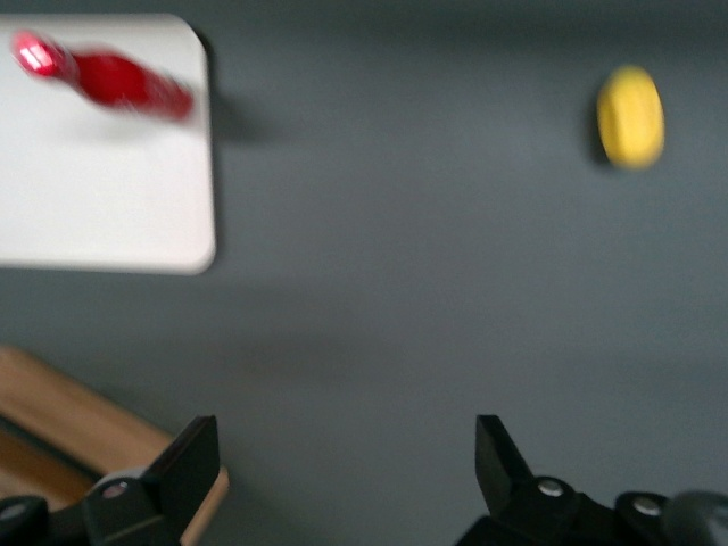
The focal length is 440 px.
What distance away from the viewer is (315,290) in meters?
0.51

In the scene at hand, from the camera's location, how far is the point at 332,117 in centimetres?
47.1

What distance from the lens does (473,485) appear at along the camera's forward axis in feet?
1.81

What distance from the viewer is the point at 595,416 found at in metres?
0.52

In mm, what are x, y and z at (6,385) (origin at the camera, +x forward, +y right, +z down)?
(505, -422, 130)

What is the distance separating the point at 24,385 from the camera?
516mm

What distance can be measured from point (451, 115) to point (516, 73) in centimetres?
7.8

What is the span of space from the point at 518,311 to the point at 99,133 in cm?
51.5

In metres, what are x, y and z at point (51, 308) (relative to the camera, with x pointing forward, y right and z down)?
(0.535, -0.391, 0.044)

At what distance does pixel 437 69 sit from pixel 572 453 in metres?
0.48

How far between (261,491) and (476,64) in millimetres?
576

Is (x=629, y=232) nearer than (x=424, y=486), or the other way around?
(x=629, y=232)

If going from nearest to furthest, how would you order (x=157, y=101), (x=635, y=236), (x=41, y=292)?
1. (x=157, y=101)
2. (x=635, y=236)
3. (x=41, y=292)

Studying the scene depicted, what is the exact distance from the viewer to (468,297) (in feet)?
1.65

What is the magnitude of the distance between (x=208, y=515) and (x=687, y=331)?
0.61 meters

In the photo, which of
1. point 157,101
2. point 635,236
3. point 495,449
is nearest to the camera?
point 495,449

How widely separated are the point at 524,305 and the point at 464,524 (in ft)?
0.99

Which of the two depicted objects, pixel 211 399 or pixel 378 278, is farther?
pixel 211 399

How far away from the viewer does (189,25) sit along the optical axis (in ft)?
1.51

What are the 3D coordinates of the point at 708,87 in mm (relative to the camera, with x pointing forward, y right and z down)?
(444, 346, -191)

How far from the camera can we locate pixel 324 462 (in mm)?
557

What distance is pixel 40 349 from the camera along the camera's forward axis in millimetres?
547

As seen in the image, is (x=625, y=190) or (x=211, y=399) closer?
(x=625, y=190)
